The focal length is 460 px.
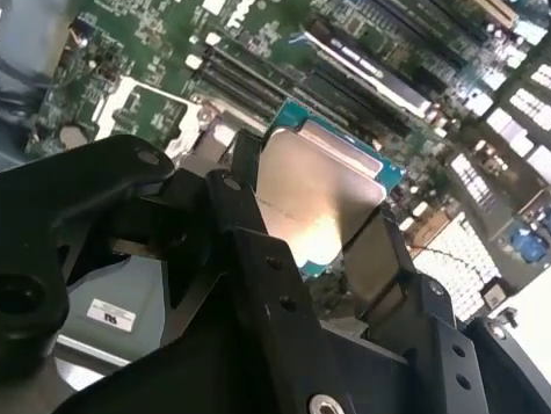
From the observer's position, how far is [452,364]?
3.30 inches

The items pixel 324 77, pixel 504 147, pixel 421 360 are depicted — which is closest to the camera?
pixel 421 360

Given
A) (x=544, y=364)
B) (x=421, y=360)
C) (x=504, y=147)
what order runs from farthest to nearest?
(x=544, y=364) → (x=504, y=147) → (x=421, y=360)

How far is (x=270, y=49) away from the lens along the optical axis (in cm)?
32.8

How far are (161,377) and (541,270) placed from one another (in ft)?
0.79

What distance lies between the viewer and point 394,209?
387 mm

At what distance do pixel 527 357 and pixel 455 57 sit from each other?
0.27 meters

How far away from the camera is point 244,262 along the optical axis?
0.08m

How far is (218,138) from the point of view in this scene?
0.36 meters

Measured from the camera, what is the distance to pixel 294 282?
0.278 feet

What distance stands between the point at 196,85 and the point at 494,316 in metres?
0.25

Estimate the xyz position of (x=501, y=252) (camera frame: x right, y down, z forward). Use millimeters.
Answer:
(144, 29, 284)

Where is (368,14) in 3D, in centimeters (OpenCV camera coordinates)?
(6.4, -13.3, 31.3)

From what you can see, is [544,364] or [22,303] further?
[544,364]

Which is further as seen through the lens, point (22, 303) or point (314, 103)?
point (314, 103)

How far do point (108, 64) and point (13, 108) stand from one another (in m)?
0.10

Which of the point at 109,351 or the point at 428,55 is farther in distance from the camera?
the point at 428,55

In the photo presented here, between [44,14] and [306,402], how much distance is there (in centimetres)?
36.4

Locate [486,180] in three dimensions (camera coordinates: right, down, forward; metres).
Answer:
(0.145, -0.018, 0.307)

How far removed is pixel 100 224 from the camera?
97mm

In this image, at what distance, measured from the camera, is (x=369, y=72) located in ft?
0.87

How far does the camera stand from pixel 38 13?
33.7 cm
